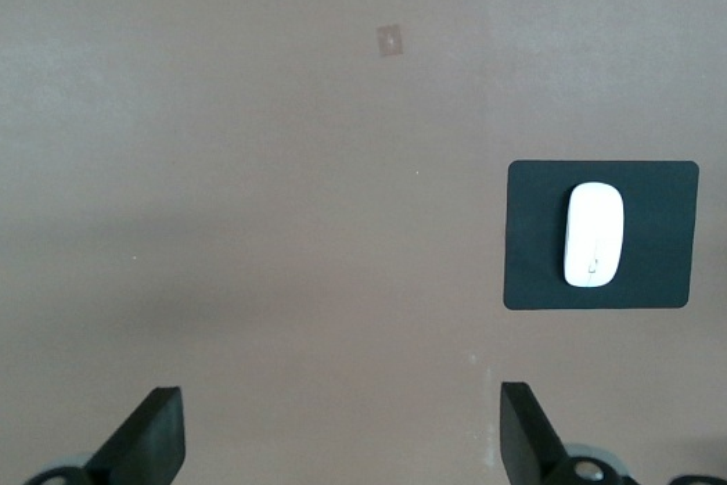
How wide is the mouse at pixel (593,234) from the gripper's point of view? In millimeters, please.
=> 60 mm.
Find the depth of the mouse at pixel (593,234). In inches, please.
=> 22.1 in.
